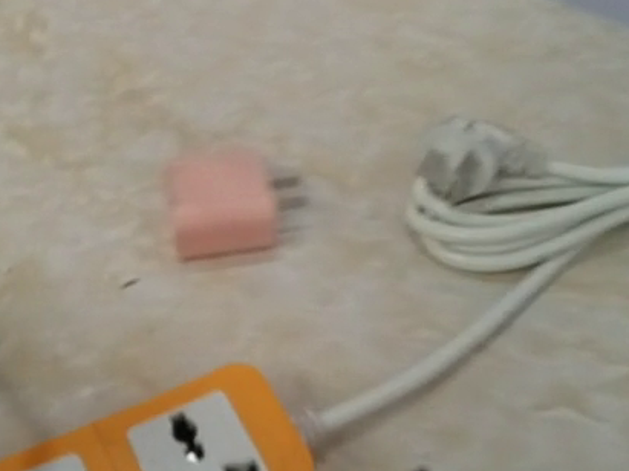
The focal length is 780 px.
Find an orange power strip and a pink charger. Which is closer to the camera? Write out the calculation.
Orange power strip: at (215, 441), depth ≈ 23.1 cm
Pink charger: at (221, 191), depth ≈ 31.2 cm
Comparison: 23.1 < 31.2
Closer: orange power strip
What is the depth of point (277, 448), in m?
0.23
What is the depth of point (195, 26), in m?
0.45
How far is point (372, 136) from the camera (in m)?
0.37
